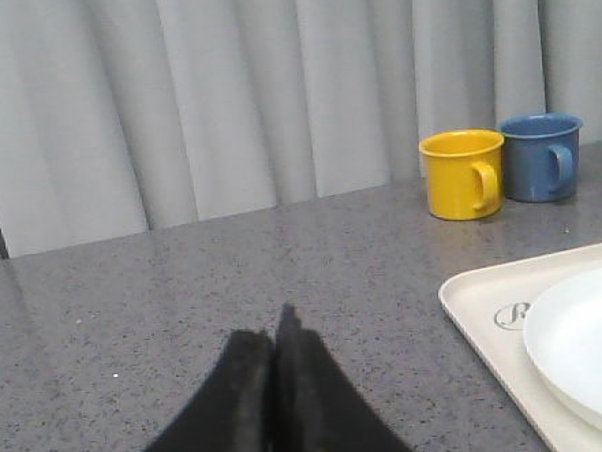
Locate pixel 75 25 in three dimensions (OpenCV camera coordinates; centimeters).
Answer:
(-22.0, -19.6, 65.1)

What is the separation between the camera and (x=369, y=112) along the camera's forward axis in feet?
2.428

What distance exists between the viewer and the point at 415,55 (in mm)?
728

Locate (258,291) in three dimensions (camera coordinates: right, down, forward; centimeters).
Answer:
(-3.6, 5.5, 56.2)

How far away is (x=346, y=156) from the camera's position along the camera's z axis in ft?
2.466

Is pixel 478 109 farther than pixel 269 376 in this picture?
Yes

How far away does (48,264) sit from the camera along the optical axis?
69.3 cm

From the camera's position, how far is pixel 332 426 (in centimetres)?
8.4

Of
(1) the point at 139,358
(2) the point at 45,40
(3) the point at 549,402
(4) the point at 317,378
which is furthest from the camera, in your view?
(2) the point at 45,40

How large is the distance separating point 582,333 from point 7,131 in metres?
0.555

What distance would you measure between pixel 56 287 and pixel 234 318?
0.210 m

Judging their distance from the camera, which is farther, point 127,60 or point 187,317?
point 127,60

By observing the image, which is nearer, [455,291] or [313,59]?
[455,291]

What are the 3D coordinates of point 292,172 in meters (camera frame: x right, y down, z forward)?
(-0.009, -0.061, 0.760)

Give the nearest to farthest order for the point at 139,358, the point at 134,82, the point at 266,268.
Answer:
1. the point at 139,358
2. the point at 266,268
3. the point at 134,82

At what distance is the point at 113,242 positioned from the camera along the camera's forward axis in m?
0.725

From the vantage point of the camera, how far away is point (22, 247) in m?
0.717

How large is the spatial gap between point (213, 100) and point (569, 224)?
36.6 centimetres

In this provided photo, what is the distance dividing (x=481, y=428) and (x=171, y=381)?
0.674 feet

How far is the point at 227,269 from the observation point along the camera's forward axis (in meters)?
0.616

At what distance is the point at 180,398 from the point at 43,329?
18.3 centimetres

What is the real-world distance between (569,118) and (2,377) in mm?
554

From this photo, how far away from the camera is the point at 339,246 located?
62.8 cm
